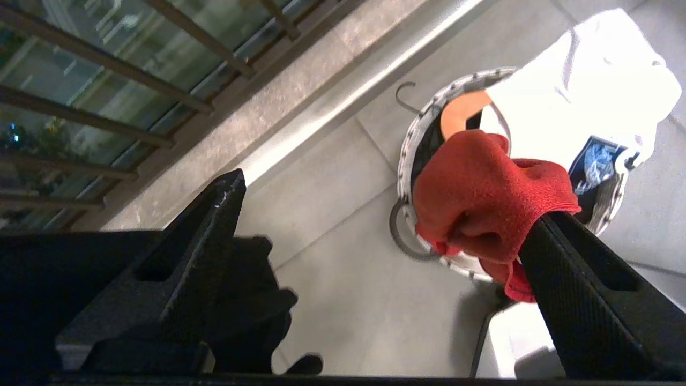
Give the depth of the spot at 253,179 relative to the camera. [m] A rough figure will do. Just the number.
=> 1.03
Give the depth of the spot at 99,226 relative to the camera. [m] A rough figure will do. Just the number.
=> 0.92
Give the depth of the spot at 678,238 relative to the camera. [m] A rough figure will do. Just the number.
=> 0.81
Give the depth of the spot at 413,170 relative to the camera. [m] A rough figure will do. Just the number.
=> 0.67
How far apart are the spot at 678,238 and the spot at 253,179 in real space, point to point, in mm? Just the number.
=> 1090
